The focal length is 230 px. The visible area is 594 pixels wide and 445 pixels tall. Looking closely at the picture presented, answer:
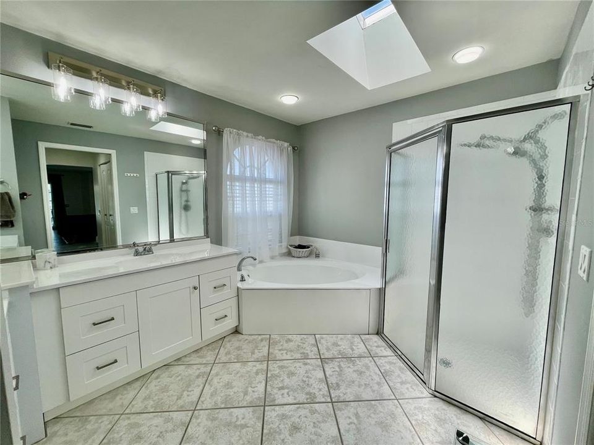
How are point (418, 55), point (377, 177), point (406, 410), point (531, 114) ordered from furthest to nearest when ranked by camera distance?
point (377, 177) → point (418, 55) → point (406, 410) → point (531, 114)

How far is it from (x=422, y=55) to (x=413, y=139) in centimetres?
63

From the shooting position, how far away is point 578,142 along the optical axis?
42.4 inches

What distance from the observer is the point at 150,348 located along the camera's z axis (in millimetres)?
1680

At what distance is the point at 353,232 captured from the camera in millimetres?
3041

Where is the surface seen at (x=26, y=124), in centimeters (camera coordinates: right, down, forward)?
(-173, -63, 150)

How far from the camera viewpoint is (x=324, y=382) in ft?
5.44

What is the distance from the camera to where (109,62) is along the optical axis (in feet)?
5.93

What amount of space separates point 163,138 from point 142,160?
289mm

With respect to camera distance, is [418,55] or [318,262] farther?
[318,262]

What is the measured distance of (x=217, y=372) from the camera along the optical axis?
176 centimetres

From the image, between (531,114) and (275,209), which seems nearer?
(531,114)

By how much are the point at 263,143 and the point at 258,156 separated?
0.17 m

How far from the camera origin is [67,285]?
132cm

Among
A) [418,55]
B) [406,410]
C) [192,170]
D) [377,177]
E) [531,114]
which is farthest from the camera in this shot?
[377,177]

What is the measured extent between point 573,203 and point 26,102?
10.2 ft

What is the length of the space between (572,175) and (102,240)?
2.97 metres

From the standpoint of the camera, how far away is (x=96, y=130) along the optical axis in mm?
1780

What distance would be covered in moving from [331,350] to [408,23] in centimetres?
246

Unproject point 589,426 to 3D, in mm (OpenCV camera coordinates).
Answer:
(831, 580, 662)

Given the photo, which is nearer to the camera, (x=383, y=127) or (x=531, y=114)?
(x=531, y=114)

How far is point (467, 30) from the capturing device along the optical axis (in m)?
1.48

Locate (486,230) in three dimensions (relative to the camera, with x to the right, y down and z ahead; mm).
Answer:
(1113, 45, 1369)
